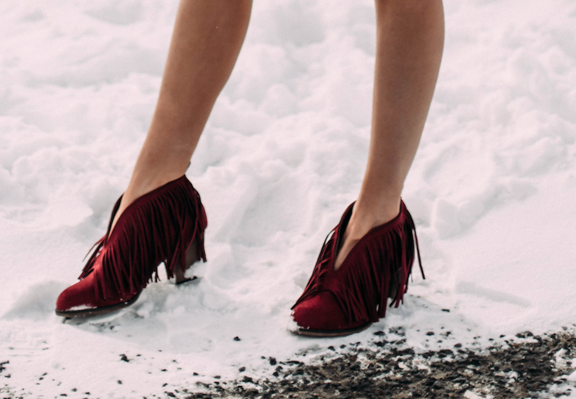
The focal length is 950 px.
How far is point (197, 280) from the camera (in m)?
1.21
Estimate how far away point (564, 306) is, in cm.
114.8
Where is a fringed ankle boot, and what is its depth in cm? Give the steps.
Location: (140, 250)
Opposite edges: (59, 315), (199, 196)
Span in pixels = √((199 − 59)² + (315 − 196)²) = 184 px
True span ≈ 22.6 cm
Depth = focal length × true span ÷ span in pixels = 950 × 22.6 ÷ 184 = 116.7 cm
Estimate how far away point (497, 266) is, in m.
1.24
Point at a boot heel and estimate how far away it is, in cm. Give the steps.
Location: (189, 263)
Opposite edges: (179, 285), (196, 240)
Span in pixels = √((196 − 179)² + (285 − 240)²) = 48 px
True span ≈ 6.1 cm
Depth = focal length × true span ÷ span in pixels = 950 × 6.1 ÷ 48 = 120.7 cm
